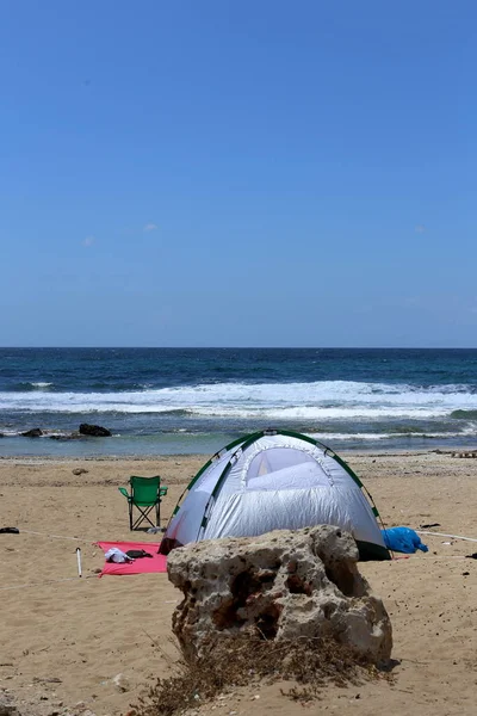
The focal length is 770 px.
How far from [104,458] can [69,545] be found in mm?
9511

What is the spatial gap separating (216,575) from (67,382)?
142ft

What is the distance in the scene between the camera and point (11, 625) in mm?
6227

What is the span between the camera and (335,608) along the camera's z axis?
4.44 m

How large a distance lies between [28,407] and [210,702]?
30.1m

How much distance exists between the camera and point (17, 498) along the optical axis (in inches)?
497

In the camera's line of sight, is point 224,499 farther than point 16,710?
Yes

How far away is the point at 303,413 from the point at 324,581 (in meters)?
25.4

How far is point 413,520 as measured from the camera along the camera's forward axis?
10648mm

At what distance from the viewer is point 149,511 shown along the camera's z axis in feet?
37.1

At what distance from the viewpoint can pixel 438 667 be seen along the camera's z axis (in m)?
4.84

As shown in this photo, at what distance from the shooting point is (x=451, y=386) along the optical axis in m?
45.4

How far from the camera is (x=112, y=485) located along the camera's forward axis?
14484mm

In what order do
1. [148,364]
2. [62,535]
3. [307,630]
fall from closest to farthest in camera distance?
[307,630] < [62,535] < [148,364]

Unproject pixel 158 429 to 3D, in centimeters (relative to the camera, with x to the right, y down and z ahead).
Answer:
(-268, 237, 2562)

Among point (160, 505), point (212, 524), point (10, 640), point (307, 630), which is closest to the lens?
point (307, 630)

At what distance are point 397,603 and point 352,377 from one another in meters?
46.5

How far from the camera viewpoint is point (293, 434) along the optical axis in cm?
883

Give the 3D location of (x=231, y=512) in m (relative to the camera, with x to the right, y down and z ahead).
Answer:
(-0.07, 1.60, 7.98)

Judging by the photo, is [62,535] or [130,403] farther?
[130,403]

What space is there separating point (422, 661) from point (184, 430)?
66.6ft

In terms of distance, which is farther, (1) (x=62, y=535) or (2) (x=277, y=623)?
(1) (x=62, y=535)

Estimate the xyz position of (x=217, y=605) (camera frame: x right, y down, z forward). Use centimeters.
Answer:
(-13, 148, 461)
